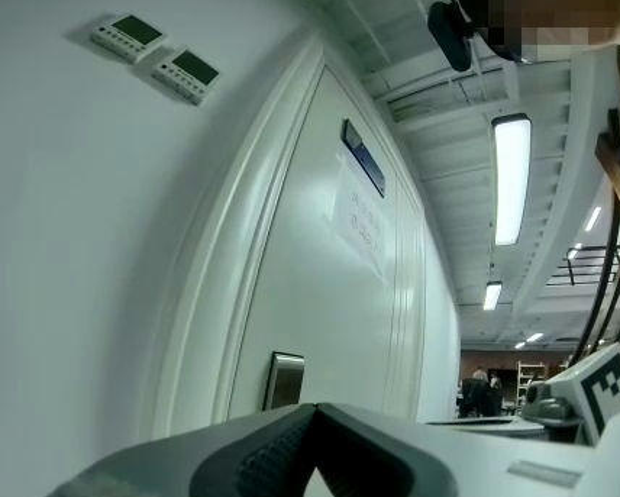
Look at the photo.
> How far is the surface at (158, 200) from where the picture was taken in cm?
22
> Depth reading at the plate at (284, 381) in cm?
30
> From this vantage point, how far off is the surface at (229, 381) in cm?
24
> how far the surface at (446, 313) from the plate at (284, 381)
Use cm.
226
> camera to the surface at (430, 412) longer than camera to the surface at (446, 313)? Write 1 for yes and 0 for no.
0
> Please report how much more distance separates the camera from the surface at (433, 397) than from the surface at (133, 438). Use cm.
114
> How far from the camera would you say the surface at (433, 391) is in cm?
128
